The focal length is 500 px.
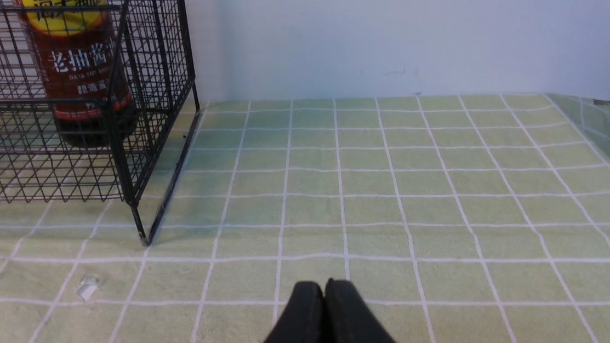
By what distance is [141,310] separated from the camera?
12.63 inches

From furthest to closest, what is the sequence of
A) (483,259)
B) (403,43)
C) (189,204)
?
(403,43), (189,204), (483,259)

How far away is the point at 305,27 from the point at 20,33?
0.985 feet

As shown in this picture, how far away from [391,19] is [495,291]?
1.054 feet

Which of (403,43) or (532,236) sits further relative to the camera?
(403,43)

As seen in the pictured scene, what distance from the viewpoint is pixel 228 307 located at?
32.0 centimetres

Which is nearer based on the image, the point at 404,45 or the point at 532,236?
the point at 532,236

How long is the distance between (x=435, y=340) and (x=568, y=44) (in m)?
0.406

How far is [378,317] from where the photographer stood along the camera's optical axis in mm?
307

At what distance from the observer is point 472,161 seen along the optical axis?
1.503 feet

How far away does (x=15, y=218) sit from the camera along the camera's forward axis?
41.3 cm

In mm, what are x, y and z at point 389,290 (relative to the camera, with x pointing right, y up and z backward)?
(56, -79, -326)

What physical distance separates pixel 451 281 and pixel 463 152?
177 millimetres

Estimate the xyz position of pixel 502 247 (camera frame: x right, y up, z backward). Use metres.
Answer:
(0.142, -0.055, -0.357)

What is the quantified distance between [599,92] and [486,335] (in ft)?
1.338

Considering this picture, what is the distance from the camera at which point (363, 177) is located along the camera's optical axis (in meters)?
0.444

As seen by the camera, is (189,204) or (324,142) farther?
(324,142)

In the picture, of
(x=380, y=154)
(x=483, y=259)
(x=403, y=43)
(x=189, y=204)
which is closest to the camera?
(x=483, y=259)

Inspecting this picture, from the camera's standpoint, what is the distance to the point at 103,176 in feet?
1.512

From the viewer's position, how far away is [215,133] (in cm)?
52.7

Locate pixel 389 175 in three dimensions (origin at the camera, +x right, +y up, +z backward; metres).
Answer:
(0.076, -0.004, -0.444)

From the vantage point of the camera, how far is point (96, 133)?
403 mm

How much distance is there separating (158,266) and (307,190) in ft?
0.459
